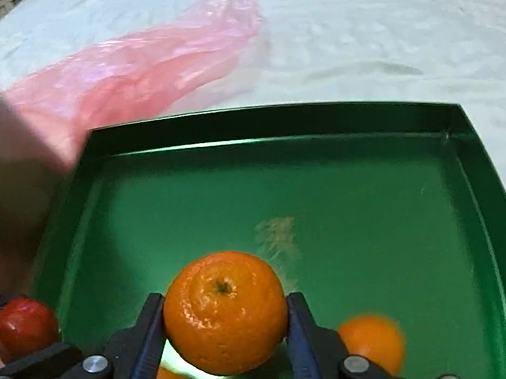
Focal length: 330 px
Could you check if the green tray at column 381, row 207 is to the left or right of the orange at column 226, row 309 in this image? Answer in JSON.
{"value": "right"}
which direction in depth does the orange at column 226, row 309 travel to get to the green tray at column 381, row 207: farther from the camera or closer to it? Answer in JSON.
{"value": "farther"}
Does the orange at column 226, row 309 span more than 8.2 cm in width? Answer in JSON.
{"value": false}
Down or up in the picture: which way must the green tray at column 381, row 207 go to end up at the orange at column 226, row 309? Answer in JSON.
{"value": "down"}
